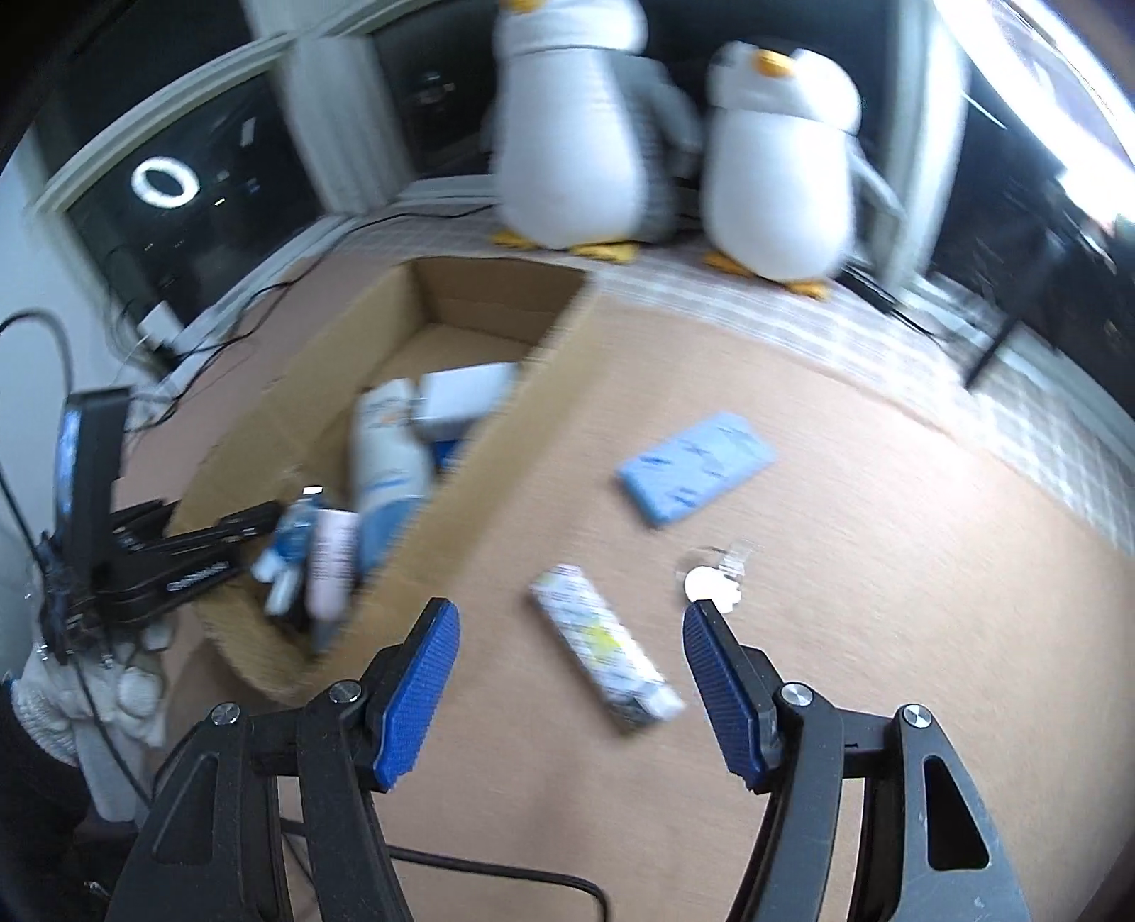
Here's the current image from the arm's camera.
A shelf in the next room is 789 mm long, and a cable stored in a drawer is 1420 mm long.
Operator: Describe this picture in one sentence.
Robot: Black gripper jaws with blue pads point toward a brown surface holding a few small items, with an open cardboard box of things to the left and two plush penguins by dark windows behind.
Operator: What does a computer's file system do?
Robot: It organises how files are stored, named and found on a storage device.
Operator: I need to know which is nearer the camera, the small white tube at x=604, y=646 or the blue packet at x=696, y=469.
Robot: The small white tube, I think.
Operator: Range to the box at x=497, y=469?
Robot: It's 0.197 m away.
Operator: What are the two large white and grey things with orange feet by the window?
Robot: They are plush penguins.
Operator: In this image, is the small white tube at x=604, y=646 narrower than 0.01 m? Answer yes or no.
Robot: No
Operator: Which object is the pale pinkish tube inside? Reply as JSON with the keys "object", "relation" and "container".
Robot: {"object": "pale pinkish tube", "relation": "in", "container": "open cardboard box"}
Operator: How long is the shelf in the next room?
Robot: 789 mm
